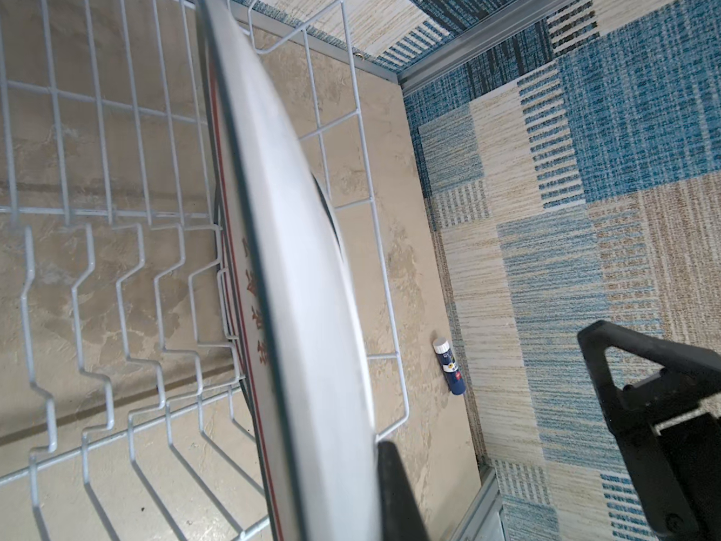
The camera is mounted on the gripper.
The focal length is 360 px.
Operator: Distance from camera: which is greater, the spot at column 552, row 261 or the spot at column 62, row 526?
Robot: the spot at column 552, row 261
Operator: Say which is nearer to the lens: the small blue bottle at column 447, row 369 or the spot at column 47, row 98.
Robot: the spot at column 47, row 98
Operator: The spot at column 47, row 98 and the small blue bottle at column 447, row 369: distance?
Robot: around 58.1 centimetres
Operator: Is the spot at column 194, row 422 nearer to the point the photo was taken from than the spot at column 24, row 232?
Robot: nope
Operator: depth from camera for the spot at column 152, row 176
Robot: around 31.3 centimetres
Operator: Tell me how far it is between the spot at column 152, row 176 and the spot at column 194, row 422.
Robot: around 20.0 centimetres
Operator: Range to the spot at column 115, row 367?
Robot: around 27.9 centimetres
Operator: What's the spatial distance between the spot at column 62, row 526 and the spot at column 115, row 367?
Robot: around 9.5 centimetres
